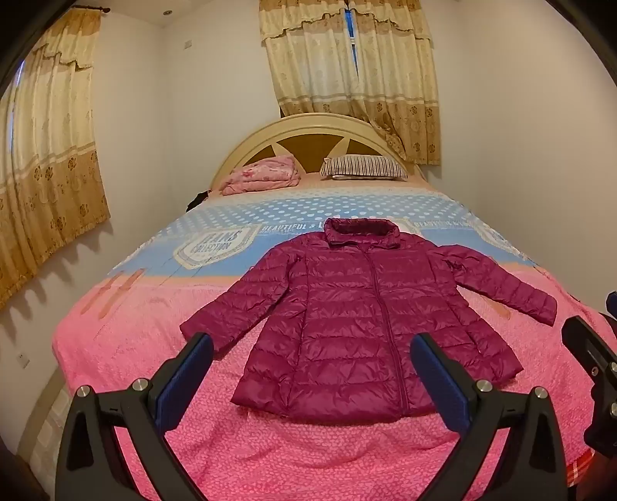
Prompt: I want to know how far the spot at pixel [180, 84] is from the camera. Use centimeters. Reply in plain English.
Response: 158.6 centimeters from the camera.

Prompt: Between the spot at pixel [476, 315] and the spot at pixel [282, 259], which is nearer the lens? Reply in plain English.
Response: Closer: the spot at pixel [476, 315]

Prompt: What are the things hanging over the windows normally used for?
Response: Curtains are used to block light and give privacy.

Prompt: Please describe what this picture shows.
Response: A magenta puffer jacket is spread out on a pink and blue bed in a room with beige patterned curtains, with dark gripper parts visible at the edges of the view.

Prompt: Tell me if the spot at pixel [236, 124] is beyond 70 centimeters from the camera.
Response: Yes

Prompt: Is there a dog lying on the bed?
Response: No, there is no dog on the bed.

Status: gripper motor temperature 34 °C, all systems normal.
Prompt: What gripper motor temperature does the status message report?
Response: 34 °C

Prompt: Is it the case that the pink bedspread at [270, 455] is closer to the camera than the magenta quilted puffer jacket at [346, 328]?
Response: Yes

